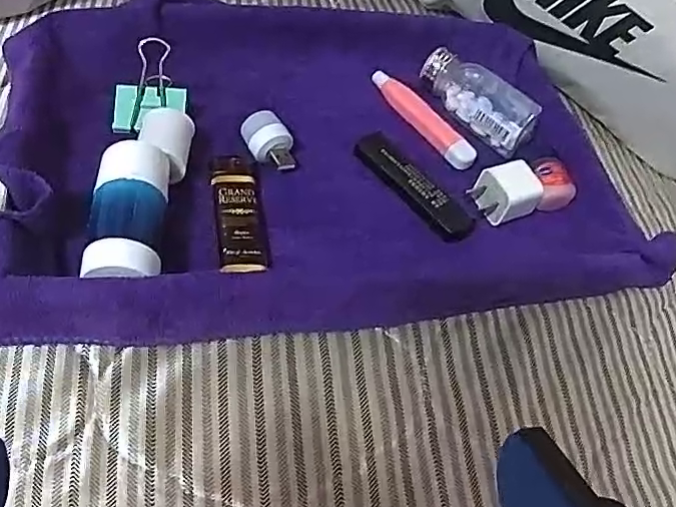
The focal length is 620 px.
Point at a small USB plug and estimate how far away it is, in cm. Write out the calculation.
Position in the image: (267, 140)
Edges: (255, 112), (283, 168)
Apparent size = sqrt((283 - 255)^2 + (168 - 112)^2) = 63 px
Physical size ≈ 3.4 cm
Depth = focal length * physical size / apparent size = 620 * 3.4 / 63 = 33.5 cm
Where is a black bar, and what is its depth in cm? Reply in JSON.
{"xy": [413, 185], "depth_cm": 32.5}
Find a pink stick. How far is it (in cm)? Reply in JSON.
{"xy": [423, 120], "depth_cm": 35.7}
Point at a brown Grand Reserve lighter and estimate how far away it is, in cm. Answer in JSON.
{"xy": [237, 215], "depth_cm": 30.2}
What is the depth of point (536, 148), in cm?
36.0
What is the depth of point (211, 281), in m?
0.254
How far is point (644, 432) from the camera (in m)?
0.269
